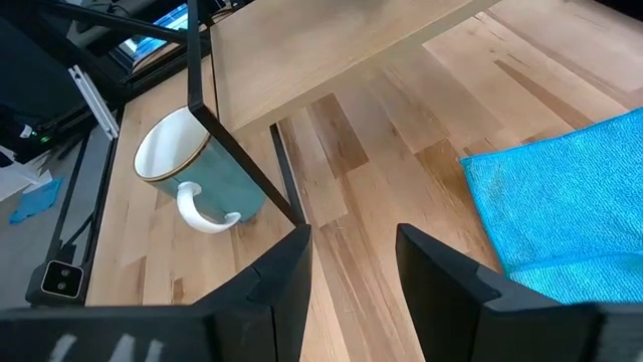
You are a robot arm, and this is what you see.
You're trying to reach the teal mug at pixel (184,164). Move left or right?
left
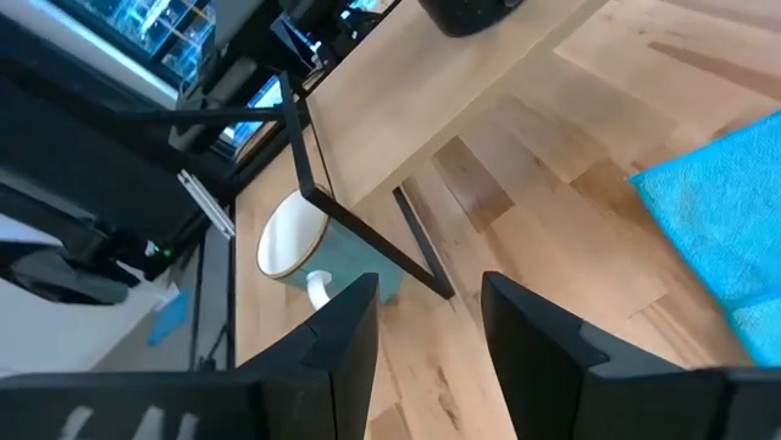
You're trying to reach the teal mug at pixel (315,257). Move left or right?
left
